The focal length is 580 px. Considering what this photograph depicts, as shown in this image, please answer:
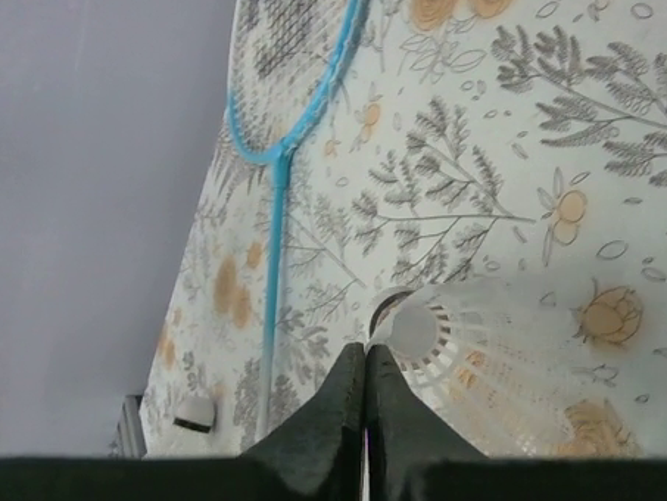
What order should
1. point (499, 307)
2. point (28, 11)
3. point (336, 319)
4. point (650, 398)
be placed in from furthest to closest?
point (28, 11), point (336, 319), point (499, 307), point (650, 398)

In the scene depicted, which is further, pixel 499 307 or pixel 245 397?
pixel 245 397

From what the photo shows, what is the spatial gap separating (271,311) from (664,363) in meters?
0.24

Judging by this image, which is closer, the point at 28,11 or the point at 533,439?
the point at 533,439

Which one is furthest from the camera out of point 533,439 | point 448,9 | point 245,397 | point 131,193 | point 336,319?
point 131,193

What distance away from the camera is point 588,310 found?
0.17 metres

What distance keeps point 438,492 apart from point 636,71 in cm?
17.6

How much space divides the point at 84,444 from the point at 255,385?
416mm

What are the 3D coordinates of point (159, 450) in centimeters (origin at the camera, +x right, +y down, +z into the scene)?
(-16.0, 18.5, 53.3)

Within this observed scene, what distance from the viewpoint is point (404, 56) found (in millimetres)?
279

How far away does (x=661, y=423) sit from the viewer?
0.14 metres

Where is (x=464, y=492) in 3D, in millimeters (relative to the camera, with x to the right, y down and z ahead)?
(7, 14, 31)

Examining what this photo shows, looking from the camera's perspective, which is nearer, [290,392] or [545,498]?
[545,498]

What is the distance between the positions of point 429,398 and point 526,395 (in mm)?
49

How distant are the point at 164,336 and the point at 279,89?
0.937 feet

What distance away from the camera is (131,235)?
0.58 metres

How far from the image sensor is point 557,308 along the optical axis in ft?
0.59

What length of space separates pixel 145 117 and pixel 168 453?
0.982 ft

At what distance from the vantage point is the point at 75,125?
1.688 feet

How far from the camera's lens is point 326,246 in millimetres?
316

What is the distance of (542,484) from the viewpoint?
0.03m

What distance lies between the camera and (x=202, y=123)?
551 mm

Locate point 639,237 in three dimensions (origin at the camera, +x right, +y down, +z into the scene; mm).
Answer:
(88, -4, 160)
